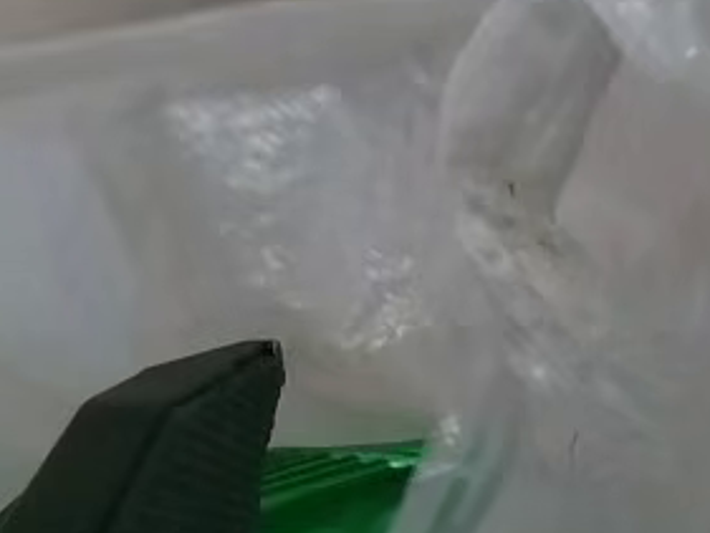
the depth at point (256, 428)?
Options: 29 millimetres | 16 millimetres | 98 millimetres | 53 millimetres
98 millimetres
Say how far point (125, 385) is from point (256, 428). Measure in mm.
15 millimetres.
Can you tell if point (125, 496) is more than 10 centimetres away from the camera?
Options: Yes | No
No
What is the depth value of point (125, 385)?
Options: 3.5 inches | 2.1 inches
3.5 inches
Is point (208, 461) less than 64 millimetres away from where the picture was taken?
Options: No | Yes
No
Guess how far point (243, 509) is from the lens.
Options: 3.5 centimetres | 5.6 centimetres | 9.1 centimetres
9.1 centimetres
